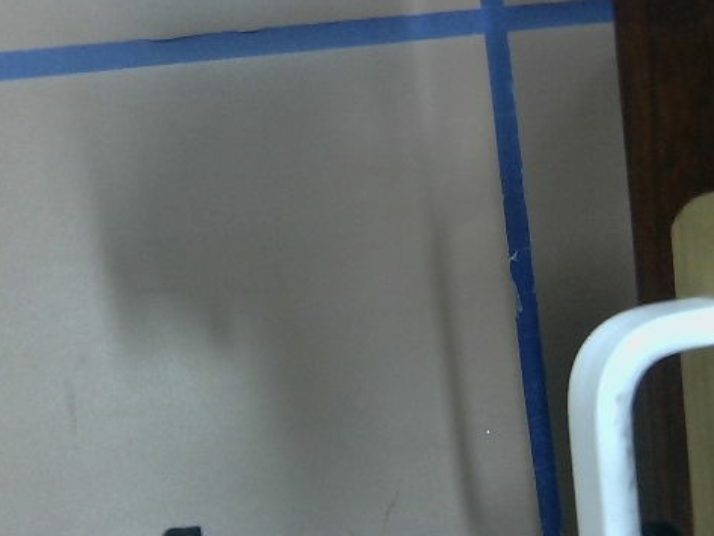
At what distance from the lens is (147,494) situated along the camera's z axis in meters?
0.281

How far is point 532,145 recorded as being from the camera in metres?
0.296

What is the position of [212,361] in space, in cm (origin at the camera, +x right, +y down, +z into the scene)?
(-5.8, 3.7, 28.1)

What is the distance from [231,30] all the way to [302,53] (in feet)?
0.091

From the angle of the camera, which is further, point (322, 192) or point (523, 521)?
point (523, 521)

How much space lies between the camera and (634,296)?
0.313 meters

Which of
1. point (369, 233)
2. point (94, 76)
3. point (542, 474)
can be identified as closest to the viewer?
point (94, 76)

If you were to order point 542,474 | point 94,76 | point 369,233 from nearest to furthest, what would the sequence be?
point 94,76, point 369,233, point 542,474

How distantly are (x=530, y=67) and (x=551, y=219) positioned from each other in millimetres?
64

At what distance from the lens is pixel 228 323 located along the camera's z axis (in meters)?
0.280

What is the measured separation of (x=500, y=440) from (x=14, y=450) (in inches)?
7.79

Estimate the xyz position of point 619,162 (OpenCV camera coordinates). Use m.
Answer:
(0.114, -0.046, 0.305)

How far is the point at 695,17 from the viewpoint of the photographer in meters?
0.190

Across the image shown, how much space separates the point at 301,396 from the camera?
11.38 inches

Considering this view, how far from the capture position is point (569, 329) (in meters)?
0.309

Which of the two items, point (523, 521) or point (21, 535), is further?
point (523, 521)

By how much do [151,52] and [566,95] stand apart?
16.7 centimetres

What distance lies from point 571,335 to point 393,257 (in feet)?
0.291

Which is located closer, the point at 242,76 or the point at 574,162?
the point at 242,76

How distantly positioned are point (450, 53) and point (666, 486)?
0.179 m

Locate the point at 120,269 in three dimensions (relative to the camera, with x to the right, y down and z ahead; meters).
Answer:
(-0.090, 0.001, 0.270)

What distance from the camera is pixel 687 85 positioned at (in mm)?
195

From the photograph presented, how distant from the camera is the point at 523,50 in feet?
0.954
